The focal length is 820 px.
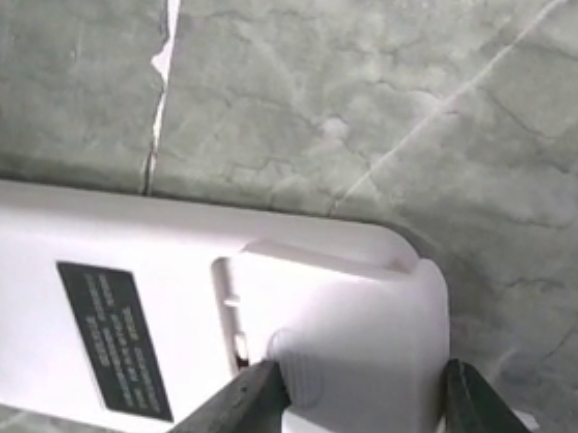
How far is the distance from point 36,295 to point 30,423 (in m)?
0.076

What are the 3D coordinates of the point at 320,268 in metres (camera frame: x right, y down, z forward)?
(0.005, 0.008, 0.131)

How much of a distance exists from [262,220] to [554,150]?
51 mm

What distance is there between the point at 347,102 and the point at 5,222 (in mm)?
70

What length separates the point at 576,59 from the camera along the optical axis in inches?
4.53

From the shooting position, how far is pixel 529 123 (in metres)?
0.123

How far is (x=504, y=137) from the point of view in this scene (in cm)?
12.6

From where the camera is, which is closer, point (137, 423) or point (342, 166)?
point (342, 166)

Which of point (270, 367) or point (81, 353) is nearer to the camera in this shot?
point (270, 367)

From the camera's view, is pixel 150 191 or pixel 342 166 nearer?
pixel 342 166

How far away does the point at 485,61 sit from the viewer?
0.399 ft

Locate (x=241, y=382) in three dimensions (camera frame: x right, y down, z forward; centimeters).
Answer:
(-0.8, 2.7, 13.2)

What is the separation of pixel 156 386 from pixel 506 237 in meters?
0.077

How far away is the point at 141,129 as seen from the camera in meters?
0.159

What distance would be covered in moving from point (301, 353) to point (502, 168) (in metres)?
0.047

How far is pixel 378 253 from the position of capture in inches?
5.20

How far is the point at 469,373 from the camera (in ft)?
0.428

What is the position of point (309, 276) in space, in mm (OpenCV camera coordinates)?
(4, 10, 132)

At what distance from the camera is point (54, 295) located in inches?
6.45

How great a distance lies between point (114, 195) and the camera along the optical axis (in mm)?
161

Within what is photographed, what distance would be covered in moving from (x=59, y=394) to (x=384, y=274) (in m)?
0.088
